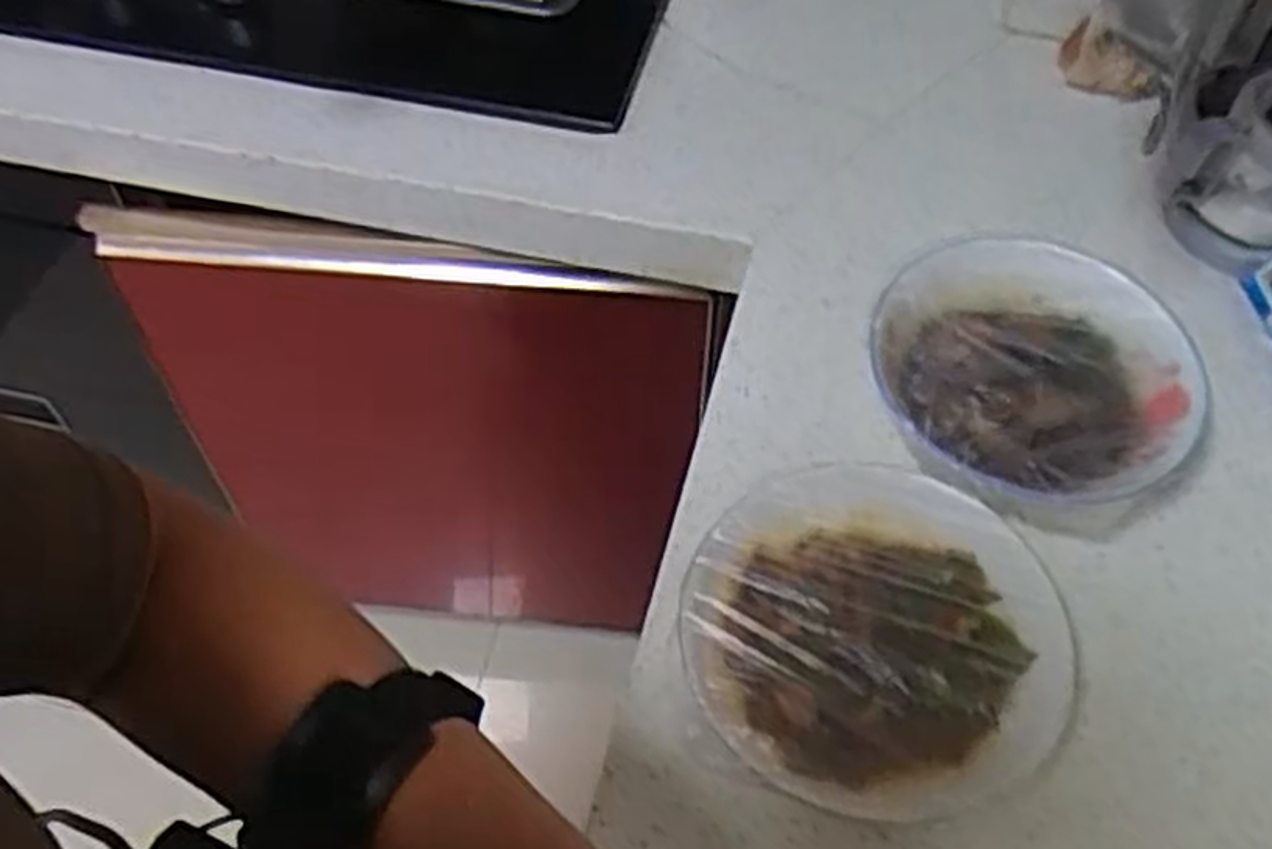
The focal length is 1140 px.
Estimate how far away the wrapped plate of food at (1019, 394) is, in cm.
64.0
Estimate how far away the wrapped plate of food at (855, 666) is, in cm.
56.3
